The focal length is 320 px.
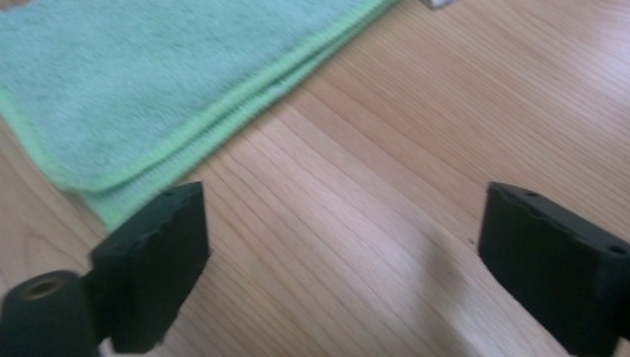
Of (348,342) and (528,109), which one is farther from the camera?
(528,109)

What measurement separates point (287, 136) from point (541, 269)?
98 millimetres

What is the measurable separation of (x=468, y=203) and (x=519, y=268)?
49 millimetres

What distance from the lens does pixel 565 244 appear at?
0.212 feet

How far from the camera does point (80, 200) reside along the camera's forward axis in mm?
128

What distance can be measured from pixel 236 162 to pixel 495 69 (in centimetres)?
12.6

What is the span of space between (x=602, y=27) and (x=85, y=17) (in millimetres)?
257

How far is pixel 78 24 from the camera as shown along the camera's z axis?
158mm

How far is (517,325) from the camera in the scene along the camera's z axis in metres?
0.107

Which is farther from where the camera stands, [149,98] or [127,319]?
[149,98]

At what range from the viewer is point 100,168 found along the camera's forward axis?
130 millimetres

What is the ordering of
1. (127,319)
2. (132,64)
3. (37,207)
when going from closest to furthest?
(127,319), (37,207), (132,64)

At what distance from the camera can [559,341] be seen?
0.220 ft

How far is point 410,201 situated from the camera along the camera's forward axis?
125 mm

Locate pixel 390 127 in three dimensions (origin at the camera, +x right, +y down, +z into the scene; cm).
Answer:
(3.2, -2.2, 13.8)

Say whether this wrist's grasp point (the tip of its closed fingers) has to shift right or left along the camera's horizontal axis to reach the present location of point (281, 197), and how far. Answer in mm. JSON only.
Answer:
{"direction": "left", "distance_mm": 22}

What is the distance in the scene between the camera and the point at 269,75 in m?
0.142

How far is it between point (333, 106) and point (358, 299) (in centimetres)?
8.1

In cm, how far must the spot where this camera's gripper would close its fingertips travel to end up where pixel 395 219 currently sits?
2.5

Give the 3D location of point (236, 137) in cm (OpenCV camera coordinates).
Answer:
(-3.3, -1.7, 13.8)

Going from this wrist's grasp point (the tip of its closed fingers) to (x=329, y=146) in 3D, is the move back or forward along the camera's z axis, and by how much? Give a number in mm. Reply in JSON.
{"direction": "forward", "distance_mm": 22}

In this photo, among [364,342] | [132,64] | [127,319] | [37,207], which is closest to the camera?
[127,319]

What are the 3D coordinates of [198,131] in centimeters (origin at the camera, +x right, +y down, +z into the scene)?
(-4.8, -1.9, 13.4)

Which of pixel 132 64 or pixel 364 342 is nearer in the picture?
pixel 364 342

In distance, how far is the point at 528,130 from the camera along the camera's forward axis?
0.136 m

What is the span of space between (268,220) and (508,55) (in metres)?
0.137

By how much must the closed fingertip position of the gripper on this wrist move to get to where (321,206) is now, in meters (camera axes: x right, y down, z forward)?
(-0.006, 0.004, 0.012)
